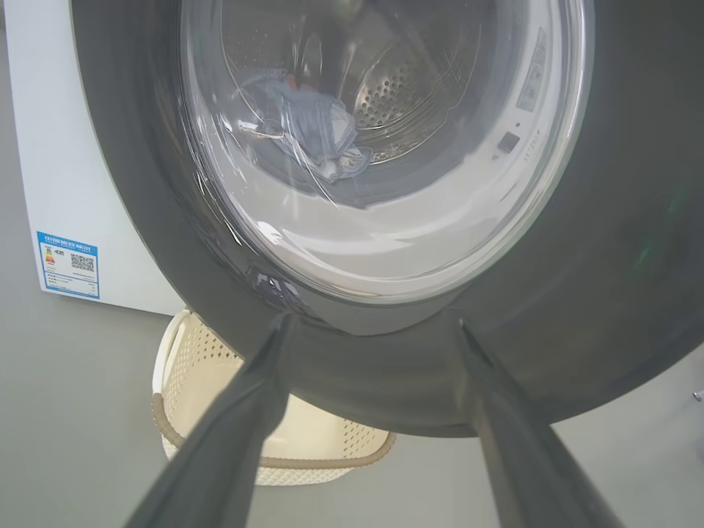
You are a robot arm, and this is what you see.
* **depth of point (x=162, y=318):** 60.2 centimeters
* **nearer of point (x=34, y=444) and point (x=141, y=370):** point (x=34, y=444)
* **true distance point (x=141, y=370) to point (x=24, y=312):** 18.4 centimeters
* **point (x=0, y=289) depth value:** 53.3 centimeters
